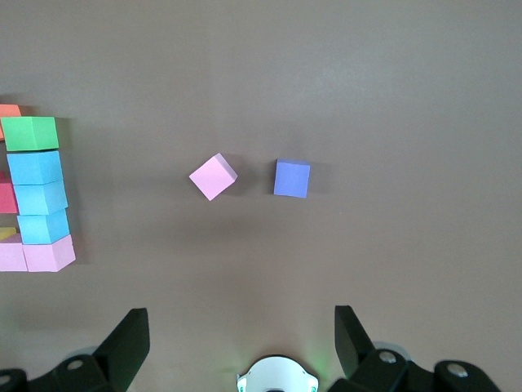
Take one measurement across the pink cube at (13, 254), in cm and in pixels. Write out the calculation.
Actual size ≈ 7.4 cm
Edges: (13, 235), (13, 271)
Size in the image = 271 − 235 = 36 px
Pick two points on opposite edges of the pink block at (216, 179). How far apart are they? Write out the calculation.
Actual size ≈ 5.7 cm
Edges: (204, 164), (224, 189)
Size in the image = √((224 − 204)² + (189 − 164)²) = 32 px
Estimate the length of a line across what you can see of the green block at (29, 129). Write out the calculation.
Actual size ≈ 6.1 cm
Edges: (29, 117), (29, 150)
Size in the image = 150 − 117 = 33 px
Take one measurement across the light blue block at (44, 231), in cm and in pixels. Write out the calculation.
Actual size ≈ 5.6 cm
Edges: (42, 216), (46, 243)
Size in the image = √((46 − 42)² + (243 − 216)²) = 27 px
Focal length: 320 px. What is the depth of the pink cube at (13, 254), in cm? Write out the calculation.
Depth = focal length × actual size ÷ size in the image = 320 × 7.4 ÷ 36 = 65.8 cm
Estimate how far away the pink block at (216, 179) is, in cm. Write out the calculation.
Depth = focal length × actual size ÷ size in the image = 320 × 5.7 ÷ 32 = 57.0 cm
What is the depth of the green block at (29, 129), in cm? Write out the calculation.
Depth = focal length × actual size ÷ size in the image = 320 × 6.1 ÷ 33 = 59.2 cm
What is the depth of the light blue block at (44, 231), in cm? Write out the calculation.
Depth = focal length × actual size ÷ size in the image = 320 × 5.6 ÷ 27 = 66.4 cm
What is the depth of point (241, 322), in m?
0.712
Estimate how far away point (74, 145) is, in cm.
63.7
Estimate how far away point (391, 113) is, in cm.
58.6
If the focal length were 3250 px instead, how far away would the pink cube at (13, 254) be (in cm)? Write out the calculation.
Depth = focal length × actual size ÷ size in the image = 3250 × 7.4 ÷ 36 = 668.1 cm
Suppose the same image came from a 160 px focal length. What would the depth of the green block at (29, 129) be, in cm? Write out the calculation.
Depth = focal length × actual size ÷ size in the image = 160 × 6.1 ÷ 33 = 29.6 cm
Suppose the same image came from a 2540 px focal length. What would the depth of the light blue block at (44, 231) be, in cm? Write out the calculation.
Depth = focal length × actual size ÷ size in the image = 2540 × 5.6 ÷ 27 = 526.8 cm
